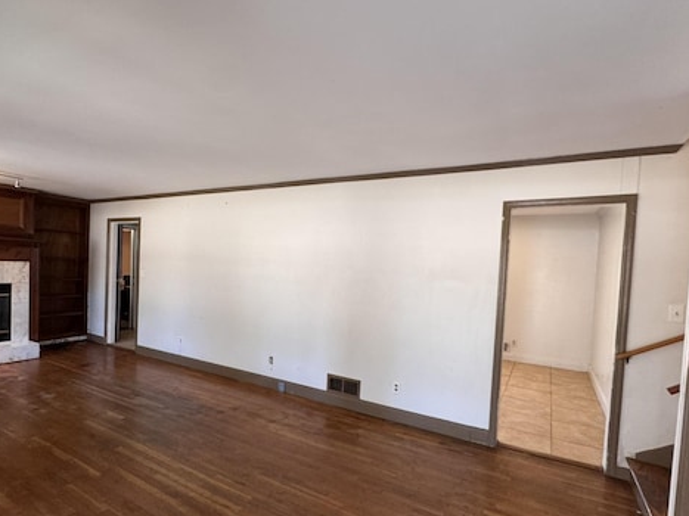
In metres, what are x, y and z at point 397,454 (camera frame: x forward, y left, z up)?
(3.07, -0.42, -1.62)

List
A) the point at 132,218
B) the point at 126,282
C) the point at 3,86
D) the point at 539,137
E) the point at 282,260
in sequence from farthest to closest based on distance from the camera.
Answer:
1. the point at 126,282
2. the point at 132,218
3. the point at 282,260
4. the point at 539,137
5. the point at 3,86

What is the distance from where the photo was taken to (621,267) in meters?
3.07

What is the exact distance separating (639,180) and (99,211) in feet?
23.8

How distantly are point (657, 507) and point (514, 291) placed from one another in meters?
4.33

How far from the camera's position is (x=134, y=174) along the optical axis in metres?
4.32

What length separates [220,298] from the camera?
498 cm

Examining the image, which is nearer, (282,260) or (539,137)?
(539,137)

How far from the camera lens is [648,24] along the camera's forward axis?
1.53m

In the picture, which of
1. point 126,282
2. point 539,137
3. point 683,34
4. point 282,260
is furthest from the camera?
point 126,282

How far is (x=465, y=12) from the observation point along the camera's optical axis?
4.74 feet

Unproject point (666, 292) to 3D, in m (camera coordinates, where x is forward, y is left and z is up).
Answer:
(2.91, -2.31, -0.27)

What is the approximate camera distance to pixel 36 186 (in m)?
5.21

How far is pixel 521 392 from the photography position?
4730mm

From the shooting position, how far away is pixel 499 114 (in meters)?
2.38

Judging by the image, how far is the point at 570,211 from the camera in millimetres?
5763

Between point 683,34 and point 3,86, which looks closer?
point 683,34

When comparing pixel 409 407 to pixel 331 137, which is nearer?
pixel 331 137

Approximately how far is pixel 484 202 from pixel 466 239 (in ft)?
1.14

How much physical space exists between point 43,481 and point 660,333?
4.41 meters

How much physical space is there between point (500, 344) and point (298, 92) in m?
2.57

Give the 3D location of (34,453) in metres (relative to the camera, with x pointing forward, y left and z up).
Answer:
(2.66, 2.33, -1.47)

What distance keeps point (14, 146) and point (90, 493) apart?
2953mm
